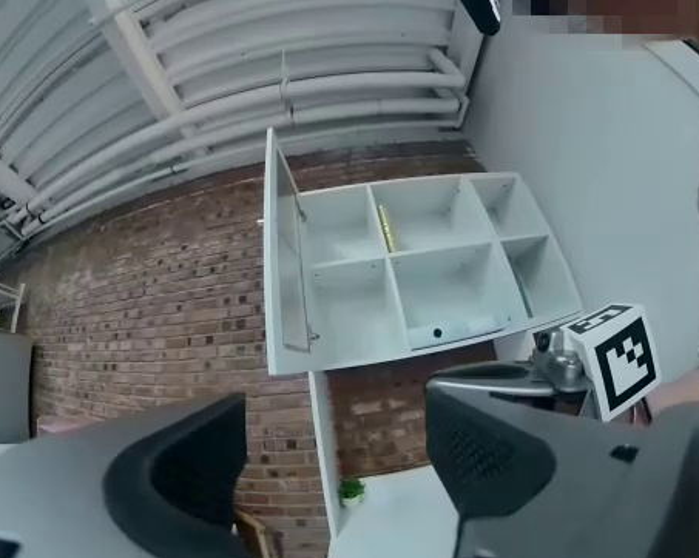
Estimate depth: the spot at pixel (x=469, y=330).
Answer: 69 centimetres.
How far is the spot at pixel (x=374, y=478) from me, looking through this camera?
Answer: 79 centimetres.
Tell me how far into the scene the spot at pixel (x=525, y=94) sits, measured from the camera.
Answer: 87 centimetres.
depth from camera for the spot at pixel (x=412, y=420)
Answer: 90 centimetres.
distance camera the spot at pixel (x=250, y=184)
Answer: 142 centimetres.
I'd like the distance from the camera to the spot at pixel (x=221, y=265).
Answer: 121 centimetres.
What distance is the spot at pixel (x=201, y=88) from the camera at?
Answer: 119 centimetres.
